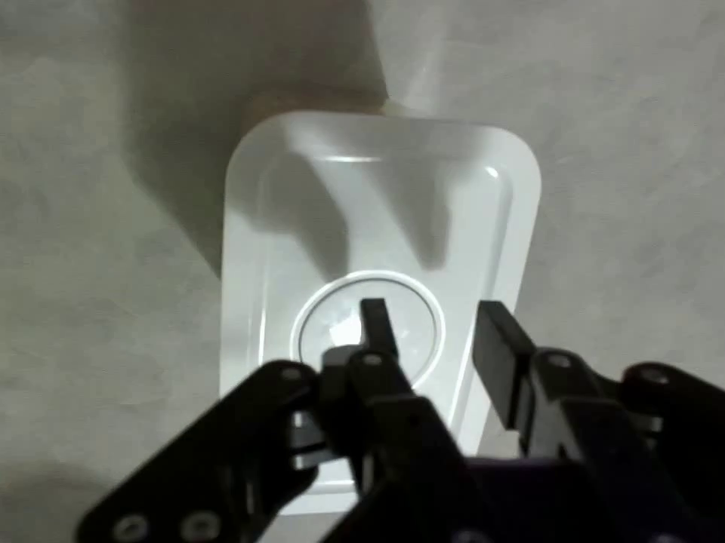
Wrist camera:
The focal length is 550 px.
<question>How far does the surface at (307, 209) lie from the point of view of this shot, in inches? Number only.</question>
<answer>6.8</answer>
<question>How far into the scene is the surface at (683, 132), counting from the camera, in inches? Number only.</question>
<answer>14.9</answer>
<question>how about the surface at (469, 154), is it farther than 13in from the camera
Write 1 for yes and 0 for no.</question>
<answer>0</answer>
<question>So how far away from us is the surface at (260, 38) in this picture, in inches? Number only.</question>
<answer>11.9</answer>
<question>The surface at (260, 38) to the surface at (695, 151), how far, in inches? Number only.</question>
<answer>11.7</answer>
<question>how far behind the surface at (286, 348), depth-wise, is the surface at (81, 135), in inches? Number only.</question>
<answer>4.4</answer>
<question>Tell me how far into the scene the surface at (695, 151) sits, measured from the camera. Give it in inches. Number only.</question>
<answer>15.2</answer>
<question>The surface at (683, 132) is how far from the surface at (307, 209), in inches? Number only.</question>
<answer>12.5</answer>
